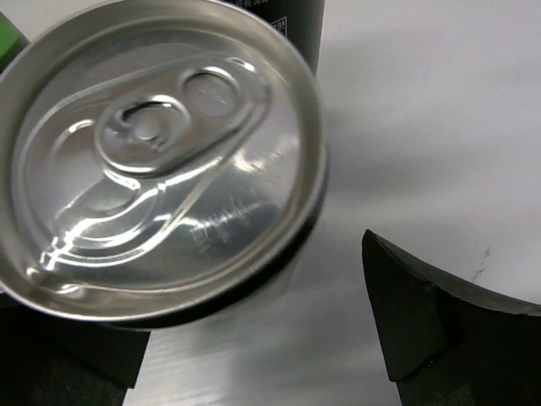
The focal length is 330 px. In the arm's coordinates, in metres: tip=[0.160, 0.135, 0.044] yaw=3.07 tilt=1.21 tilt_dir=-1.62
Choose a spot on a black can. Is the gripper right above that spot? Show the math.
Black can: pixel (161, 161)
Where the gripper would land: (271, 257)
Gap right in the image ≈ -0.019 m
Gap up in the image ≈ 0.005 m
Image right, in the arm's axes = (cos(yaw), sin(yaw)) = (cos(3.07), sin(3.07)) = (-0.997, 0.072)
Image up, in the arm's axes = (-sin(yaw), cos(yaw)) = (-0.072, -0.997)
Move = gap right × image right + gap up × image up = -0.019 × (-0.997, 0.072) + 0.005 × (-0.072, -0.997) = (0.019, -0.006) m
Goal = tip + move = (0.160, 0.135) + (0.019, -0.006) = (0.179, 0.129) m
Distance to move = √(0.019² + (-0.006)²) = 0.01992 m
Lined up (within 0.02 m)? 0.01992 < 0.02, so yes
